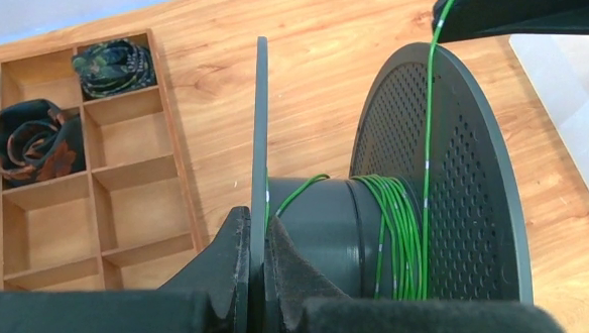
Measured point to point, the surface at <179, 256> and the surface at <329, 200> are 284mm apart.
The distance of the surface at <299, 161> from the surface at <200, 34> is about 223mm.
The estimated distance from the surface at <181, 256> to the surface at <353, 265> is 291mm.
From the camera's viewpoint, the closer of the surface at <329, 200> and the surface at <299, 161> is the surface at <329, 200>.
